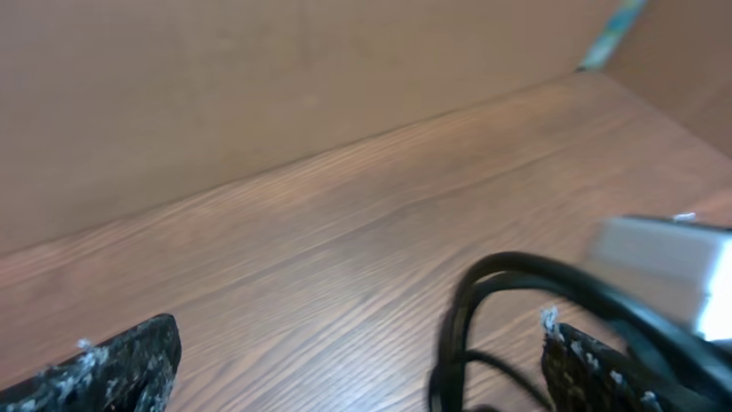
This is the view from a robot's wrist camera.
Distance of the spot at x=189, y=64 from the lens? Measure in metres. Approx. 0.415 m
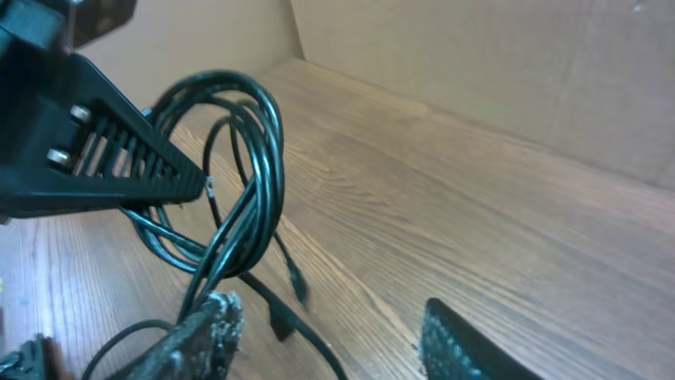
Distance of the spot at x=479, y=133 from the lens? Measure in metres. Approx. 0.611 m
